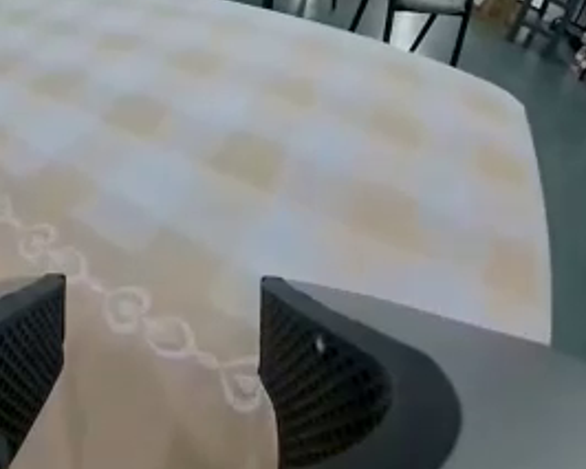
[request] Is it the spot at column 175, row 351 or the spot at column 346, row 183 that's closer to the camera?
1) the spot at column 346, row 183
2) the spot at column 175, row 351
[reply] 2
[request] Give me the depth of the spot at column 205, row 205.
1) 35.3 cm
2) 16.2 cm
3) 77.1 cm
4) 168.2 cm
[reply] 2
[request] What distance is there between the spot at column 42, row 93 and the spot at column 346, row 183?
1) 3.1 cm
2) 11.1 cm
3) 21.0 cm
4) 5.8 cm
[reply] 3
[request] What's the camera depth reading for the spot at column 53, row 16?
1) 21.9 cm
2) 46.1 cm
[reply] 1
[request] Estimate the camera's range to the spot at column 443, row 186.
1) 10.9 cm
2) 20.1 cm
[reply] 2
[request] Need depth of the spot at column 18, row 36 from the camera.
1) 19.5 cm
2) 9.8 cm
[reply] 1
